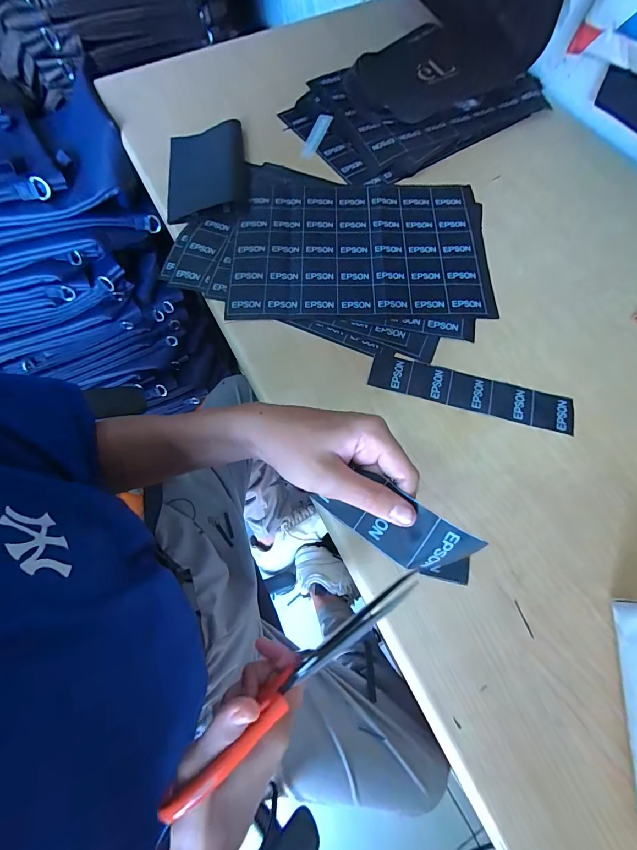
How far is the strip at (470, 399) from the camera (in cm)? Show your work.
Opposite edges: (371, 368), (574, 418)
Real size ≈ 20.6 cm
Apparent size = √((574 - 371)² + (418 - 368)²) = 209 px
Focal length ≈ 360 px
Depth = focal length × real size / apparent size = 360 × 20.6 / 209 = 35.5 cm
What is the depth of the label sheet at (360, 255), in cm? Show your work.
Opposite edges: (233, 248), (485, 248)
Real size ≈ 30.1 cm
Apparent size = 485 - 233 = 252 px
Depth = focal length × real size / apparent size = 360 × 30.1 / 252 = 43.0 cm
